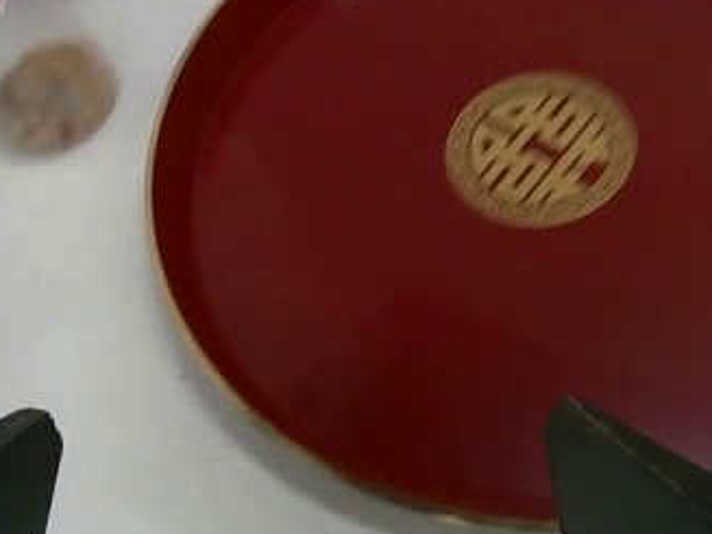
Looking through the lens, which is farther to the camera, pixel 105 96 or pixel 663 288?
pixel 105 96

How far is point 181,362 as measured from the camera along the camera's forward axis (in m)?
0.324

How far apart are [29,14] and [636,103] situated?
0.796 ft

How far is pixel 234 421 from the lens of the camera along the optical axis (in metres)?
0.308

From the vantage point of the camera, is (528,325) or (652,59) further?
(652,59)

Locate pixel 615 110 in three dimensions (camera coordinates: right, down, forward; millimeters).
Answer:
(100, -60, 338)

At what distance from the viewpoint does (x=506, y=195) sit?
1.076ft

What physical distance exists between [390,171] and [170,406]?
12.5cm

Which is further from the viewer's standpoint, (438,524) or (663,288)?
(663,288)

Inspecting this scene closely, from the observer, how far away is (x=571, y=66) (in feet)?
1.155

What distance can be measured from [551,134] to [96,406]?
204mm

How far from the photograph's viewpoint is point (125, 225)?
1.185 ft

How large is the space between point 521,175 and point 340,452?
0.127 meters

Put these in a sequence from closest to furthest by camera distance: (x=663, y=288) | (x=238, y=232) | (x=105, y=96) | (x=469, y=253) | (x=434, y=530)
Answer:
(x=434, y=530), (x=663, y=288), (x=469, y=253), (x=238, y=232), (x=105, y=96)

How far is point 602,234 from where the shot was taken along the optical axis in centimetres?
31.2

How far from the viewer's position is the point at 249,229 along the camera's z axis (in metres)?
0.342

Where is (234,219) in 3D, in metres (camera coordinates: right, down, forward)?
(-0.049, -0.019, 0.346)

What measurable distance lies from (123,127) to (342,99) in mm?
103

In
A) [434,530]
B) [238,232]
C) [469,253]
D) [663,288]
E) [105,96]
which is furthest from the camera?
[105,96]

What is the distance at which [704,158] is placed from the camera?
32.0 cm

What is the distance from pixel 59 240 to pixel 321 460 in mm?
168

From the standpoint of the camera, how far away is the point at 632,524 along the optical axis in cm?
10.7

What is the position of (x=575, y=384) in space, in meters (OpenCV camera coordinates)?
(0.073, 0.039, 0.286)
